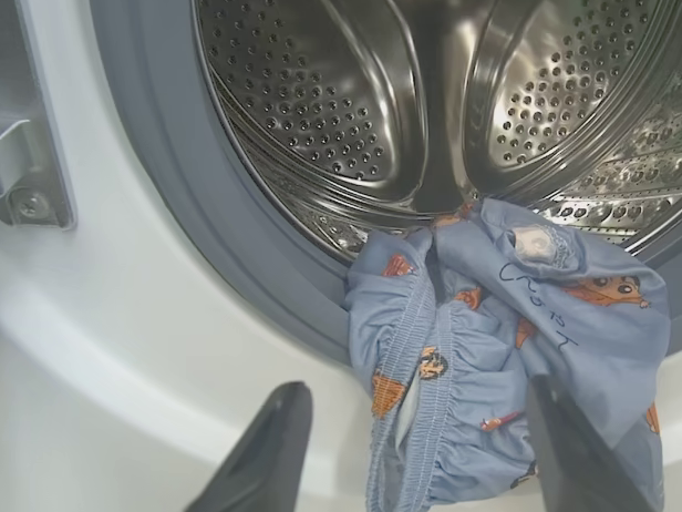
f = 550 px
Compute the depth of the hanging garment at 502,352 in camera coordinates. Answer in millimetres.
241 mm
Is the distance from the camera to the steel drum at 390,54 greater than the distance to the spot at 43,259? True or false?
true
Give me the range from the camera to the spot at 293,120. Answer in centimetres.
59.8 cm
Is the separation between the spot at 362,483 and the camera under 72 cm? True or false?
true
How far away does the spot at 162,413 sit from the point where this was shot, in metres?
0.262 m
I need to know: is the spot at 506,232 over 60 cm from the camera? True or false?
false
